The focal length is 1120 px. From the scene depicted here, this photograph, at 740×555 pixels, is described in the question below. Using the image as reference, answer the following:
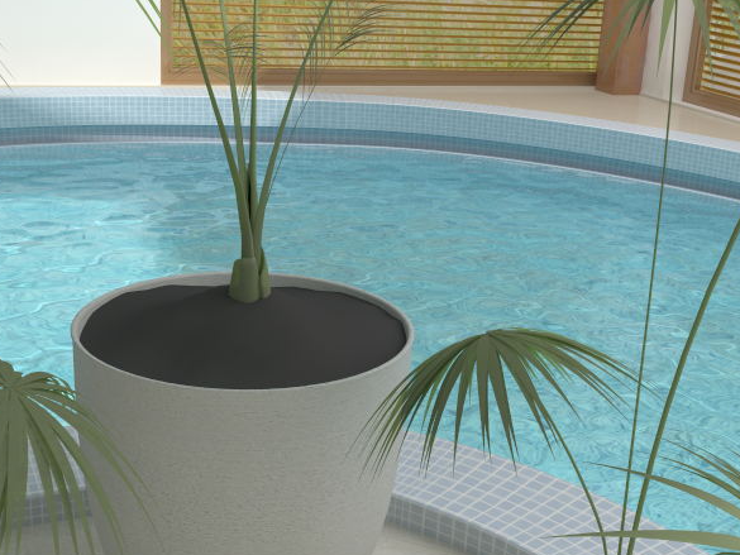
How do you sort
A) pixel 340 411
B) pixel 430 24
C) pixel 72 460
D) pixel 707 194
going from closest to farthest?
pixel 340 411
pixel 72 460
pixel 707 194
pixel 430 24

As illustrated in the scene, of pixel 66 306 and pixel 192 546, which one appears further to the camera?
pixel 66 306

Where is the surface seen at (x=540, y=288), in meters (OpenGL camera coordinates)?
(0.83, -0.06, -5.43)

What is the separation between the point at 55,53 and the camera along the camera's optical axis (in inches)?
332

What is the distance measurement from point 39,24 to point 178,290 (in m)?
6.46

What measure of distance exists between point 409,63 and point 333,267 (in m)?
10.8

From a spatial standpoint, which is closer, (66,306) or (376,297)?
(376,297)

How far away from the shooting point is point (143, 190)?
681 centimetres

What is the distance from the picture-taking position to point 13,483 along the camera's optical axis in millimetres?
1372

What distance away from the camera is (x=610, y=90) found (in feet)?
33.1

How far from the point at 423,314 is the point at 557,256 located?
128 centimetres

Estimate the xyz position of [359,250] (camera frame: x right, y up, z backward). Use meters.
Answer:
(-0.05, 0.14, -5.87)

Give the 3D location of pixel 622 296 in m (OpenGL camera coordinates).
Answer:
(1.23, -0.09, -5.39)

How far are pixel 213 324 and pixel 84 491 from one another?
0.84 m

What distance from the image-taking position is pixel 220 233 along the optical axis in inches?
238

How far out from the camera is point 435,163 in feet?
26.3

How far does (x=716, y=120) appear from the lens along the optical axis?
9047 millimetres

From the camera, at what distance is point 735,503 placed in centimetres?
347

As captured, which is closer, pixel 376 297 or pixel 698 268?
pixel 376 297

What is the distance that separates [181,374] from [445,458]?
111cm

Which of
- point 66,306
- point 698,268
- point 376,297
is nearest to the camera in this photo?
point 376,297

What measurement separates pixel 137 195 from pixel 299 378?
4883 millimetres

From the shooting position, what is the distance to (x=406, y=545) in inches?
106
